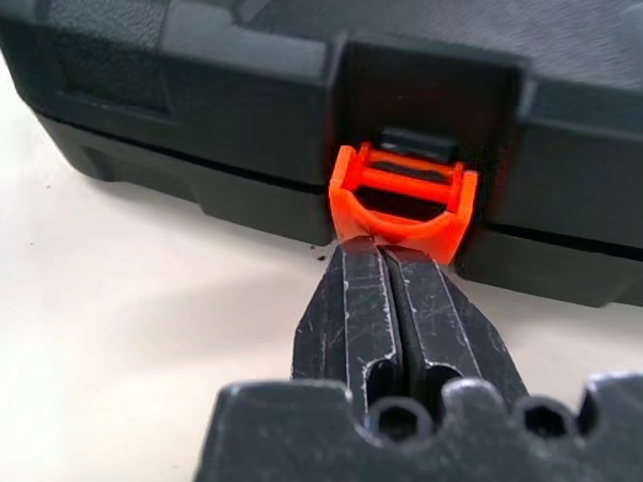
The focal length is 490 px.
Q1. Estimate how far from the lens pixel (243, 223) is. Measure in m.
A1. 0.139 m or so.

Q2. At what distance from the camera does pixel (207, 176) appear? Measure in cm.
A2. Looks like 12.5 cm.

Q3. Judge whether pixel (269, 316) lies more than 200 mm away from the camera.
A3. nope

